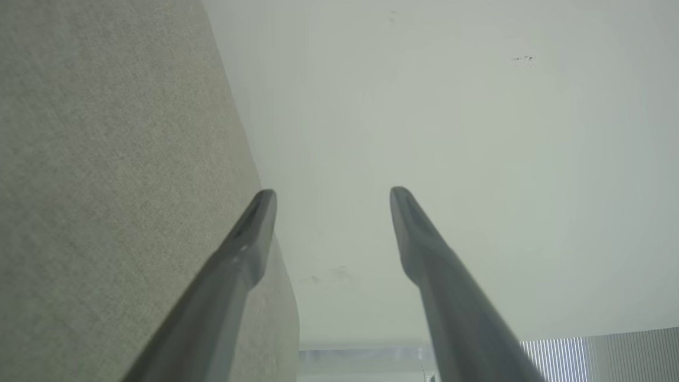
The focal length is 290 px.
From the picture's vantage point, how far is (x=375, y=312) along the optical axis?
1.05m

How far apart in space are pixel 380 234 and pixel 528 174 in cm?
40.4

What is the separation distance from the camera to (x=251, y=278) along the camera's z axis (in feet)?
0.27

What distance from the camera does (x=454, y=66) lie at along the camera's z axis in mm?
539

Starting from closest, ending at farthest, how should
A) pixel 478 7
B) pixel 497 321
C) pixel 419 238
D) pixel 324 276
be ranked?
pixel 497 321 → pixel 419 238 → pixel 478 7 → pixel 324 276

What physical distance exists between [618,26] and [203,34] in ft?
2.27

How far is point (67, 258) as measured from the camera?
147 mm

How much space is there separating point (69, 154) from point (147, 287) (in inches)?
3.95

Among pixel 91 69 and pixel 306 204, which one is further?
pixel 306 204

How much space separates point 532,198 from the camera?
2.391 feet

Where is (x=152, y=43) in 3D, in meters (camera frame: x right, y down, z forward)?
(-0.143, -0.113, 0.213)

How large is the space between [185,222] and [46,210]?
10.9cm

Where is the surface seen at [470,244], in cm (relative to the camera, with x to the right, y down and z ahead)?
(36.9, 15.3, 81.7)

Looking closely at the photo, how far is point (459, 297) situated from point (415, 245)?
0.061ft

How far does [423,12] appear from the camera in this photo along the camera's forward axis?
483 millimetres

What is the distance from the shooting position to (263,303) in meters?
0.41

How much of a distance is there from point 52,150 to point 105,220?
0.157ft

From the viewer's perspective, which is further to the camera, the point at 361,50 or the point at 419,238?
the point at 361,50

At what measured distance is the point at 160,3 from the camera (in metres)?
0.22

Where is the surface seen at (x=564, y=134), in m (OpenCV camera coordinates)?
(0.501, -0.125, 0.617)

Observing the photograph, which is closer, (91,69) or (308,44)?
(91,69)

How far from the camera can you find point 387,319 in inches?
42.54

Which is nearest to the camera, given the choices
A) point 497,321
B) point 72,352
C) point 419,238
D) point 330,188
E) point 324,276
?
point 497,321
